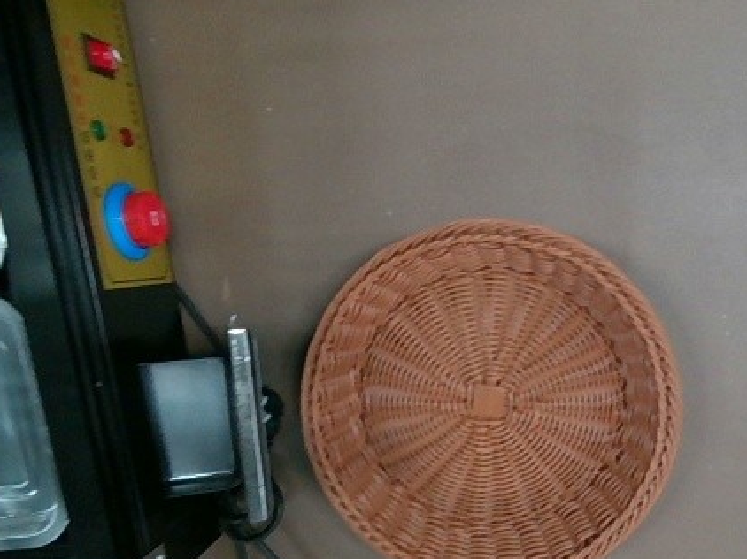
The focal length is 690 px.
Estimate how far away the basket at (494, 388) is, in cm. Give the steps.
True size ≈ 29.0 cm
Edge pixels: (303, 404), (680, 404)
Apparent size = 680 − 303 = 377 px
Distance = focal length × true size ÷ apparent size = 690 × 29.0 ÷ 377 = 53.1 cm
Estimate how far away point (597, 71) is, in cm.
53.0
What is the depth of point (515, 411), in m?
0.566
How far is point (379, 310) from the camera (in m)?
0.554
